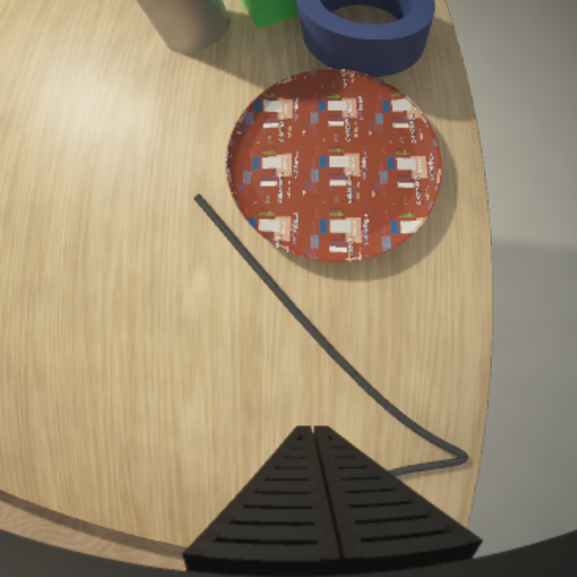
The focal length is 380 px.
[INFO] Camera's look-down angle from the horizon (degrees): 82
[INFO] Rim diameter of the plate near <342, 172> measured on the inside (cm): 15.7
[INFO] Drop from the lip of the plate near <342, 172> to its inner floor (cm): 0.8
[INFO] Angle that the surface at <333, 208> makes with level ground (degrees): 0
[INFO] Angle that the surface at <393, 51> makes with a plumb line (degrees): 0
